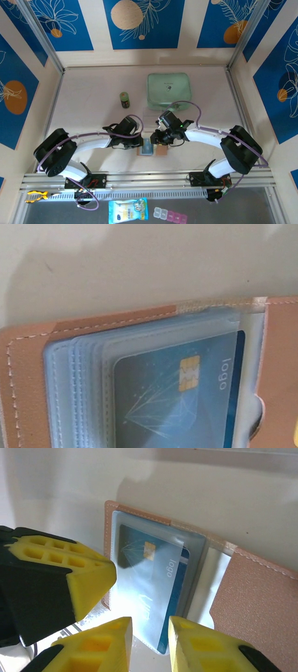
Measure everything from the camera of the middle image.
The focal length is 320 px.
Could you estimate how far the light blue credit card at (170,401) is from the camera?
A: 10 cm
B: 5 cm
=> A
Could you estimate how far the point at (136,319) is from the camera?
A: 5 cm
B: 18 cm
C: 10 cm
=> C
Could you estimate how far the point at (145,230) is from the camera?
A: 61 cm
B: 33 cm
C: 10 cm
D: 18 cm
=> C
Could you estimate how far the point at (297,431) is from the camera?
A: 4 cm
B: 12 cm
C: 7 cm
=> B
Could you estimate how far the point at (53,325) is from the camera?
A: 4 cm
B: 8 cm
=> B
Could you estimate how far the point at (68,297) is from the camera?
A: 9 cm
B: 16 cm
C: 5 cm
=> A
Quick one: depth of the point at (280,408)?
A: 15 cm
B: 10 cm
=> A
